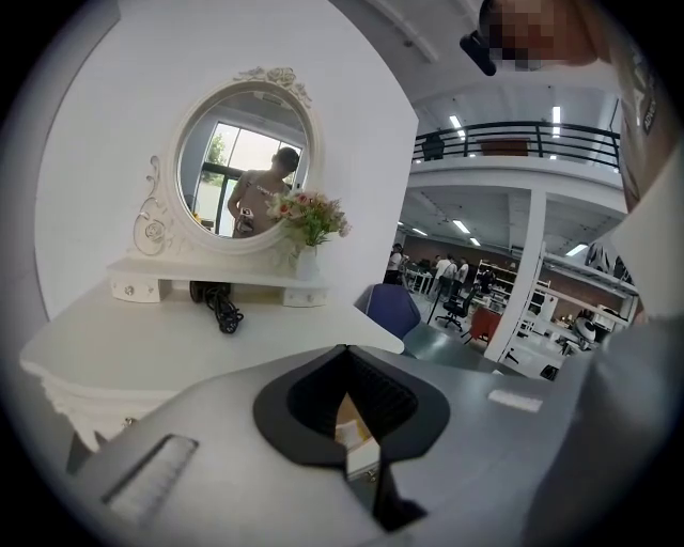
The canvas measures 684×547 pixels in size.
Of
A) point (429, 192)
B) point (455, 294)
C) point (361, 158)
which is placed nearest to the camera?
point (361, 158)

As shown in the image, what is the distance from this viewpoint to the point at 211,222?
422 millimetres

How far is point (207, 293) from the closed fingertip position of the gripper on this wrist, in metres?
0.45

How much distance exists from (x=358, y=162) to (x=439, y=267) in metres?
4.24

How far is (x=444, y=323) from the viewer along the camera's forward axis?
328.1 centimetres

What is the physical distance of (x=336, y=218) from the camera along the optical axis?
52.6 centimetres

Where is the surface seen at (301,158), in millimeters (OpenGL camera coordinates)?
(-159, 425, -525)

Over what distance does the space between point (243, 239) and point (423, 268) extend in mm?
4972

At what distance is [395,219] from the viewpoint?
98.0cm

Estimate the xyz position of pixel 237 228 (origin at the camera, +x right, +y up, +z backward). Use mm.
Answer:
(-361, 147, -480)

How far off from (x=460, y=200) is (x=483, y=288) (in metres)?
2.79

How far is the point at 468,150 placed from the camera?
6.876 ft

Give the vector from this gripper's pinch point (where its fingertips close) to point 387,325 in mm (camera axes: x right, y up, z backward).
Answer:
(248, -267, -797)

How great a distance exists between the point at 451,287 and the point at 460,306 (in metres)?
0.61

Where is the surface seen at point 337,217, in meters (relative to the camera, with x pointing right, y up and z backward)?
(-0.023, 0.181, -0.523)

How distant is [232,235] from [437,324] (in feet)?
12.69

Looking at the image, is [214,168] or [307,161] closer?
[214,168]

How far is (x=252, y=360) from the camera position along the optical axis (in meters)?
0.27

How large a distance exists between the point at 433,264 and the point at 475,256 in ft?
5.32

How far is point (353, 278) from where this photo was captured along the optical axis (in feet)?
2.88

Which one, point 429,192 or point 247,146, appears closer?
point 247,146

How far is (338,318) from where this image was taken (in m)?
0.54

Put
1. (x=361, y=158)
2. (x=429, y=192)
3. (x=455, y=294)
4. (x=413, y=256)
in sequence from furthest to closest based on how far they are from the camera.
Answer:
1. (x=413, y=256)
2. (x=455, y=294)
3. (x=429, y=192)
4. (x=361, y=158)

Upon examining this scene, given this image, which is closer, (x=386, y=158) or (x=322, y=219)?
(x=322, y=219)

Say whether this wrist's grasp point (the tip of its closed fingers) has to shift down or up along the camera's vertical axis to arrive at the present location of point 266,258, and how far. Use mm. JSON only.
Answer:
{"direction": "up", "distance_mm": 101}

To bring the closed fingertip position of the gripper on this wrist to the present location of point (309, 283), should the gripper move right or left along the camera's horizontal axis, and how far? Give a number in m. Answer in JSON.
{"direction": "left", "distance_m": 0.129}

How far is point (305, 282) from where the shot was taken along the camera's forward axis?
55.3 cm
